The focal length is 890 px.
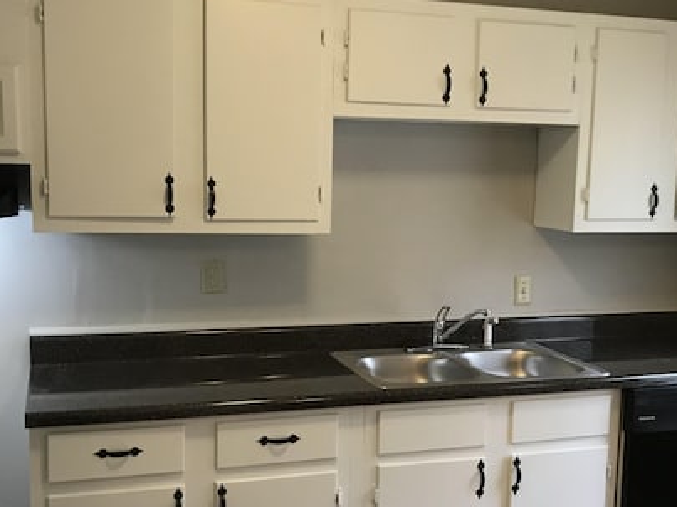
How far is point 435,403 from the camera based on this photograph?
2.75 meters

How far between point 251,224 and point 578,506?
1.44 metres

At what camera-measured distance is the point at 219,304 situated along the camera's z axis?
10.4ft

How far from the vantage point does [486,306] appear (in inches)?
136

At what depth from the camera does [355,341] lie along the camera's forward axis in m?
3.30

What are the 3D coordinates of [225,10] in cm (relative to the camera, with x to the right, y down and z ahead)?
(-34, -73, 275)

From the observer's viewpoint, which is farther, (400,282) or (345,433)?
(400,282)

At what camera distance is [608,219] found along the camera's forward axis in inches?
128

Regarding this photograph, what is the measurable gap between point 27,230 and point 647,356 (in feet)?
7.30

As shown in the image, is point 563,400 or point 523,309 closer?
point 563,400

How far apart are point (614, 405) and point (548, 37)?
1285 mm

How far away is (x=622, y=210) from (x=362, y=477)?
1414 mm

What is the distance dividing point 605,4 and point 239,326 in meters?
1.88

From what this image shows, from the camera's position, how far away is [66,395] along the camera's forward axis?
101 inches

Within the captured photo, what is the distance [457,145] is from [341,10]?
0.75 meters

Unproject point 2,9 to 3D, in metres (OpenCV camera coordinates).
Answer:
(-0.94, -0.69, 2.58)

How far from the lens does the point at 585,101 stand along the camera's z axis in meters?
3.17

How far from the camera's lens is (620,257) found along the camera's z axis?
3.64 m

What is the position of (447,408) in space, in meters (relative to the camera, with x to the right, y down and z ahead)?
(0.34, 0.49, 2.77)

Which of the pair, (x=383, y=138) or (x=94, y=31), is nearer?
(x=94, y=31)

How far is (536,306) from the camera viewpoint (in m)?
3.53
